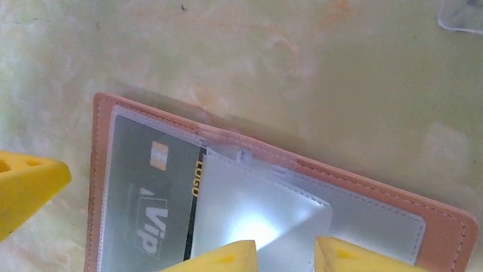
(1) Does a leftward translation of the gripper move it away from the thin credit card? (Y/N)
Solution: N
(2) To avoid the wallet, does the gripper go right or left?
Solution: right
